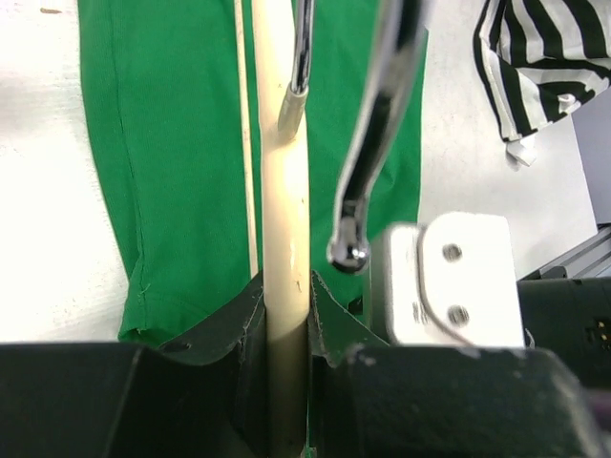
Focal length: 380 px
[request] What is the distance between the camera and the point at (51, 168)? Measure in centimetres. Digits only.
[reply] 25.0
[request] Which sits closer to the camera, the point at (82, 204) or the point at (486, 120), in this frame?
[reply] point at (82, 204)
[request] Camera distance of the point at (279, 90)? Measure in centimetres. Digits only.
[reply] 10.0
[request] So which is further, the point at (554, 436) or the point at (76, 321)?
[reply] point at (76, 321)
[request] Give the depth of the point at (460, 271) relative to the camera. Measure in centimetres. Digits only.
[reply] 11.4
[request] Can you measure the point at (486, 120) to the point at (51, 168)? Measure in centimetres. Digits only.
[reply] 49.7
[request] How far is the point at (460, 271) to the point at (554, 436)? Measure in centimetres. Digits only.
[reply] 9.0
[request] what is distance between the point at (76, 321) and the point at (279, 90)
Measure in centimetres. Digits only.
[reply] 23.0
